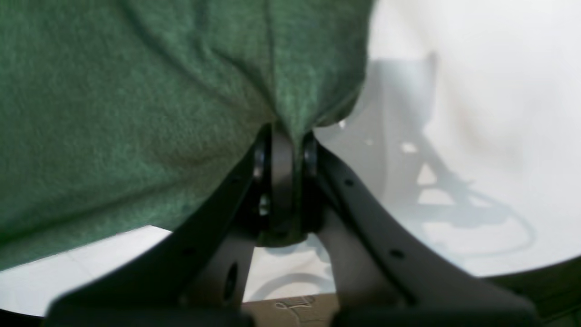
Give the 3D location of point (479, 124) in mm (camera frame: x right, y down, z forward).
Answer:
(90, -19, 118)

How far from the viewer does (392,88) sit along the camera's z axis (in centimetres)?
11.6

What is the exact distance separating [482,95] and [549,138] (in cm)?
4.3

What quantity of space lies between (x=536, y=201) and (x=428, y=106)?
86mm

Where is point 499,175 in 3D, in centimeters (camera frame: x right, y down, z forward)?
(10.9, 0.6, 12.9)

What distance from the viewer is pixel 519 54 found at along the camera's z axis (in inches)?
4.09

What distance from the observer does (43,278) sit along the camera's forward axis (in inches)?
8.37

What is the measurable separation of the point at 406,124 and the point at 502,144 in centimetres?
4.9

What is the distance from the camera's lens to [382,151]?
0.131 meters

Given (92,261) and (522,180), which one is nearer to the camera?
(522,180)

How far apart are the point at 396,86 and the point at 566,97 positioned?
7.5 cm

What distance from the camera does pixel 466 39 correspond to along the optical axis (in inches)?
4.07

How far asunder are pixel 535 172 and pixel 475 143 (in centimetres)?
3.8

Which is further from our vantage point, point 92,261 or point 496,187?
point 92,261

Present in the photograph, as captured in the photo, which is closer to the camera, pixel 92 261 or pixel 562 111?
pixel 562 111

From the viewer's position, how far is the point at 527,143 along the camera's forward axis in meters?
0.120

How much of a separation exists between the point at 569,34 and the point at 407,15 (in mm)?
67

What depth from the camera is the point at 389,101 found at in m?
0.119

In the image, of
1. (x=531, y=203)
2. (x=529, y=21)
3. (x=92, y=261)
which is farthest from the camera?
(x=92, y=261)

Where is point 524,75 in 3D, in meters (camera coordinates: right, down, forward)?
(0.102, -0.039, 0.107)

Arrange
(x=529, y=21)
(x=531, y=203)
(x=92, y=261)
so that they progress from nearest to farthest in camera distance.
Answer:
1. (x=529, y=21)
2. (x=531, y=203)
3. (x=92, y=261)

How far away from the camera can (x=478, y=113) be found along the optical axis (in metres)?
0.116

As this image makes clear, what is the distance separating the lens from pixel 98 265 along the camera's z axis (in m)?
0.196
